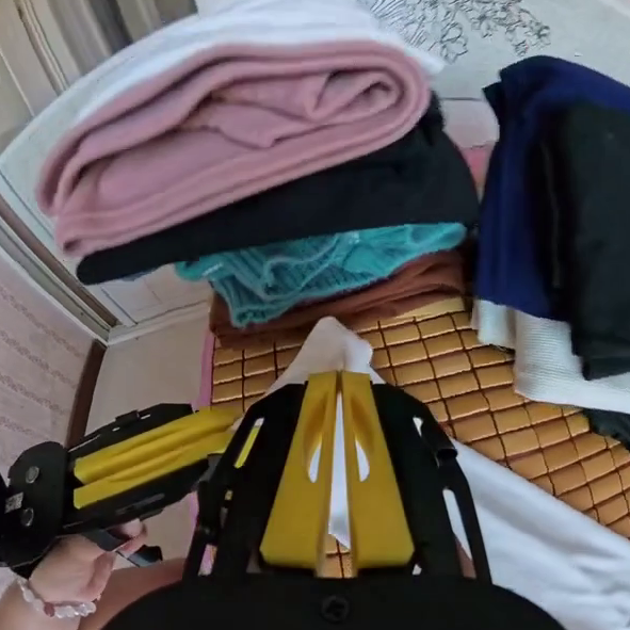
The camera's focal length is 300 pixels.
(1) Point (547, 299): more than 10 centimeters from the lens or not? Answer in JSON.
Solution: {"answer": true}
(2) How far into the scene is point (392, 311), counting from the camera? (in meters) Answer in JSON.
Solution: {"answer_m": 0.358}
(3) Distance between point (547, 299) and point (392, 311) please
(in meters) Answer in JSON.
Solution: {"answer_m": 0.178}
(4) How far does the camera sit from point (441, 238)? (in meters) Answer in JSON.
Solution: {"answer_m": 0.296}
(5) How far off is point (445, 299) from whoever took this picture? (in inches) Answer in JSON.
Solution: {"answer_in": 13.9}
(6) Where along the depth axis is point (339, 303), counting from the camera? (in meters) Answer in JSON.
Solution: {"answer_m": 0.352}
